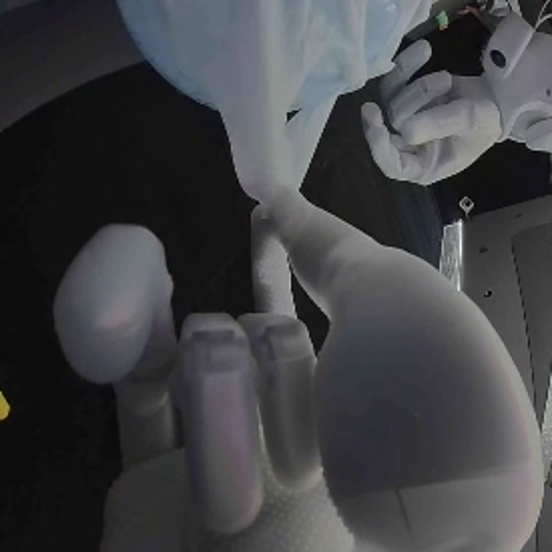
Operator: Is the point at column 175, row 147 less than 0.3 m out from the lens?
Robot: No
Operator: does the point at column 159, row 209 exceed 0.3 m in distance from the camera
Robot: Yes
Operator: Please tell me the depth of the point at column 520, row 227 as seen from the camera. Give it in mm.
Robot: 1955 mm
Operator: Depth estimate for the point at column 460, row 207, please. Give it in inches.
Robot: 103.9 in
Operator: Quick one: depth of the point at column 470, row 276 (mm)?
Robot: 2114 mm
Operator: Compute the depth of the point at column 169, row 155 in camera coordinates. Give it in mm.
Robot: 617 mm
